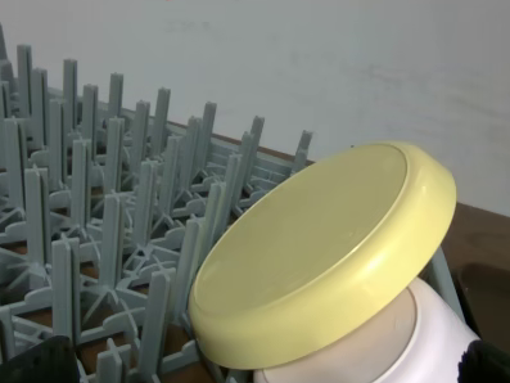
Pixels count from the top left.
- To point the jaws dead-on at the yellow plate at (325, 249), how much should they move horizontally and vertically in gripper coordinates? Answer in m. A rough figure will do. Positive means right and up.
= +0.03, -0.03
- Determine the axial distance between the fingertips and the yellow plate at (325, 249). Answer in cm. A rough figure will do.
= 10
